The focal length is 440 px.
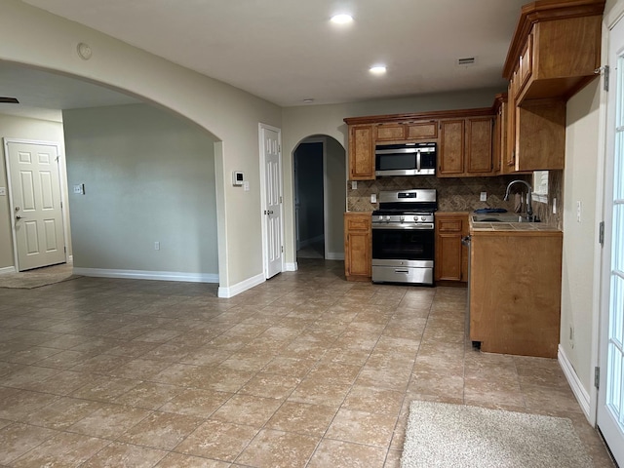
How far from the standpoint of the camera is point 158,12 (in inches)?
121

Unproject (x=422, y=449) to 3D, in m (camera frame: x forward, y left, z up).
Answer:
(2.08, -0.52, -1.01)

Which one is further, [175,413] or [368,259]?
[368,259]

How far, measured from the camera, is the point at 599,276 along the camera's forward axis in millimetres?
2221

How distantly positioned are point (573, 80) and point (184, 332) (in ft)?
11.3

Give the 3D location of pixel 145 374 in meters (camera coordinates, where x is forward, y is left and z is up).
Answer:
(3.06, 1.15, -0.97)

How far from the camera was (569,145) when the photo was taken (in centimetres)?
287

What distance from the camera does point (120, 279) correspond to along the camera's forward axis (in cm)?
646

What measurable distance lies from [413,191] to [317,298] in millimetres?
2144

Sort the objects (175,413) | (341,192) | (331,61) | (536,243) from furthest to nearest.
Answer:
1. (341,192)
2. (331,61)
3. (536,243)
4. (175,413)

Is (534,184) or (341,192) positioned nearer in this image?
(534,184)

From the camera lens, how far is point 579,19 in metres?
2.31

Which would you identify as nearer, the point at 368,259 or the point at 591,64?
the point at 591,64

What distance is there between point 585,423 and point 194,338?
285cm

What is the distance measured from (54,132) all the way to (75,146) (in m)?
1.65

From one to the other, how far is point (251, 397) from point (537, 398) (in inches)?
67.1

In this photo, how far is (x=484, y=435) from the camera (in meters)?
2.19

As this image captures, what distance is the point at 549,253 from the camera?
316cm

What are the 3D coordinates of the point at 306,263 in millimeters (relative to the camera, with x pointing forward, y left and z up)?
(7457, 90, -500)

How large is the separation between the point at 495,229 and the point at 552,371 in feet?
3.43

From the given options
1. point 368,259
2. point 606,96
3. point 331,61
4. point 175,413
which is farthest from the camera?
point 368,259

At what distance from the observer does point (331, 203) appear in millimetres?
7695

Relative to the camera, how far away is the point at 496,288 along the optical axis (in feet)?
10.9
